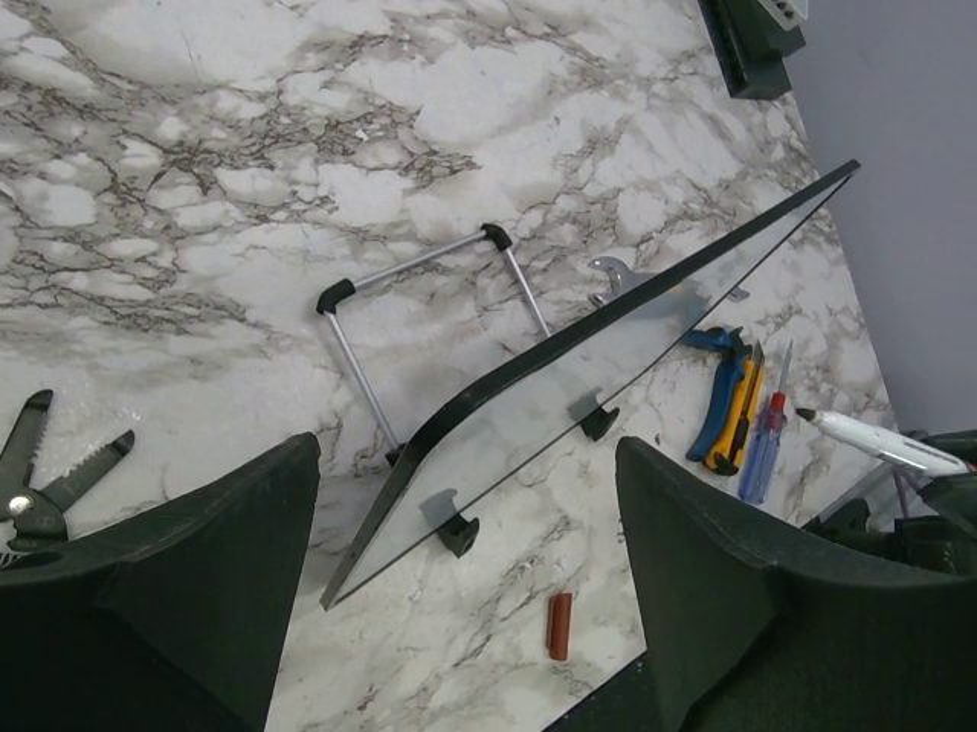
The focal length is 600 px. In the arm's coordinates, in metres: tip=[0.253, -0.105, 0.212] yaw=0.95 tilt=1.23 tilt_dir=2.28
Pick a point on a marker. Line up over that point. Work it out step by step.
Marker: pixel (880, 443)
Where the gripper would land: (451, 452)
Gap right in the image ≈ 0.129 m
Gap up in the image ≈ 0.007 m
Image right, in the arm's axes = (cos(yaw), sin(yaw)) = (cos(0.95), sin(0.95)) = (0.582, 0.813)
Image up, in the arm's axes = (-sin(yaw), cos(yaw)) = (-0.813, 0.582)
Move = gap right * image right + gap up * image up = 0.129 * (0.582, 0.813) + 0.007 * (-0.813, 0.582) = (0.069, 0.109) m
Goal = tip + move = (0.253, -0.105) + (0.069, 0.109) = (0.322, 0.004) m
Length of the move = sqrt(0.069^2 + 0.109^2) = 0.129 m
Lined up to begin with (within 0.02 m)? 0.129 >= 0.02, so no
